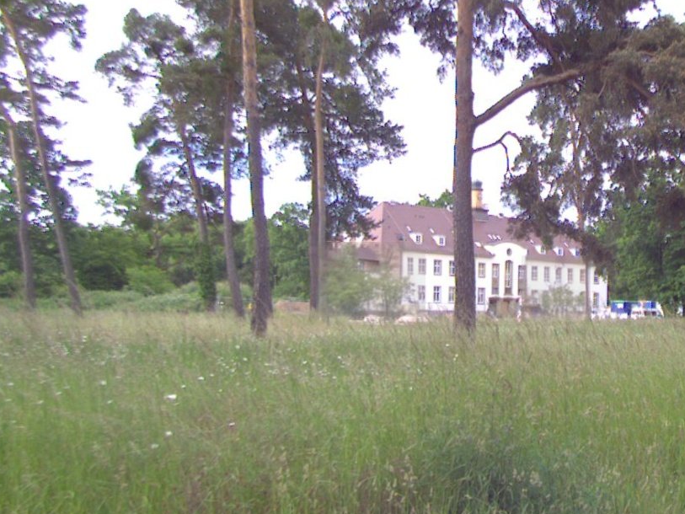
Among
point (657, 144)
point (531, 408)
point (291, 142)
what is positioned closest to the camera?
point (531, 408)

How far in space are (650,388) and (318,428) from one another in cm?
298

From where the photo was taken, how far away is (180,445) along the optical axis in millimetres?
5062

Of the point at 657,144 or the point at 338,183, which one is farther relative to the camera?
the point at 338,183

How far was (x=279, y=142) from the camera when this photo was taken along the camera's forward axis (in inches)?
2234

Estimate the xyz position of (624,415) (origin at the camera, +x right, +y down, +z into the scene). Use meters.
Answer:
(2.02, 1.10, 5.75)

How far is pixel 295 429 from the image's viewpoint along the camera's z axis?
4561 mm

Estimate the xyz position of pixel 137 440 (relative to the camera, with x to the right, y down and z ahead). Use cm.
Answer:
(-99, 87, 431)

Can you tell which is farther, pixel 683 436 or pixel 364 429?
pixel 683 436

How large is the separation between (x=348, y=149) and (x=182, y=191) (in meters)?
11.6

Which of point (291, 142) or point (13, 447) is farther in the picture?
point (291, 142)

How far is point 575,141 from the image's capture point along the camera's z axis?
11.9 meters

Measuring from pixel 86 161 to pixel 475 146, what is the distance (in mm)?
41288

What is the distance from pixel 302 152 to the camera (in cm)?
5013

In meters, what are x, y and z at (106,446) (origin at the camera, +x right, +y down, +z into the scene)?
(-1.20, 0.95, 4.55)

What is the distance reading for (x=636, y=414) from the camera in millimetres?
5601

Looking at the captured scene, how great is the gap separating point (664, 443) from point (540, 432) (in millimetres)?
1403

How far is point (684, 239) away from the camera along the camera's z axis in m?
14.3

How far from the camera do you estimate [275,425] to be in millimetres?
5099

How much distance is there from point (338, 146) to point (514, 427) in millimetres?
52154

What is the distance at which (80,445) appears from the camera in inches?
168

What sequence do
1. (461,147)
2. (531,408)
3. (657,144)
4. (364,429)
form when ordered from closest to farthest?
(364,429) < (531,408) < (657,144) < (461,147)

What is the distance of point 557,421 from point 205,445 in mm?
2194
